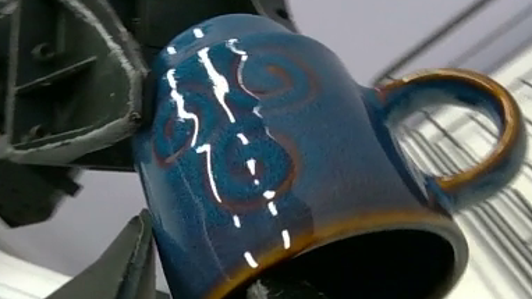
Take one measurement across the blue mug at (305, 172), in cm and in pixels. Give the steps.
Actual size ~ 8.6 cm
Edges: (153, 218), (519, 109)
Size in pixels = sqrt((519 - 153)**2 + (218 - 109)**2) = 382 px
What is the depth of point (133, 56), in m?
0.14
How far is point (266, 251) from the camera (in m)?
0.10
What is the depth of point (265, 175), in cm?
11.2
